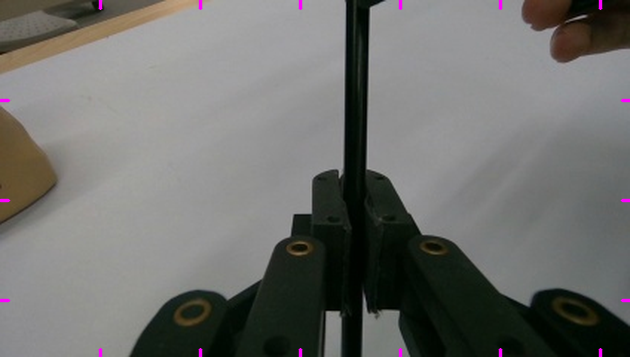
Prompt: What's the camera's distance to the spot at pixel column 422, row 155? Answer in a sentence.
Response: It's about 0.226 meters away.

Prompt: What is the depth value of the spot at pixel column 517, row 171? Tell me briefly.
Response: 0.215 meters from the camera.

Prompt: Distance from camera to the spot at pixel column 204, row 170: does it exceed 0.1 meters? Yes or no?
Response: yes

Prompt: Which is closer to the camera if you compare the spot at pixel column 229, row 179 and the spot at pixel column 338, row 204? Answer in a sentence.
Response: The spot at pixel column 338, row 204 is closer to the camera.

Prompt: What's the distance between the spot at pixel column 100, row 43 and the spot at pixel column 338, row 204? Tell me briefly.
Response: 0.378 meters or so.

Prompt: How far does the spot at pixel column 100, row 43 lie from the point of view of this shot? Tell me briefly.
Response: Estimated at 0.338 meters.

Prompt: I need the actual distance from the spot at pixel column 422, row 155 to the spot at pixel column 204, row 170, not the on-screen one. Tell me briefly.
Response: Around 0.153 meters.

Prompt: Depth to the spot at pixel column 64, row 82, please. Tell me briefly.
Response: Close to 0.295 meters.

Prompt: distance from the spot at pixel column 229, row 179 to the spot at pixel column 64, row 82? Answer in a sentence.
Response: They're about 0.210 meters apart.

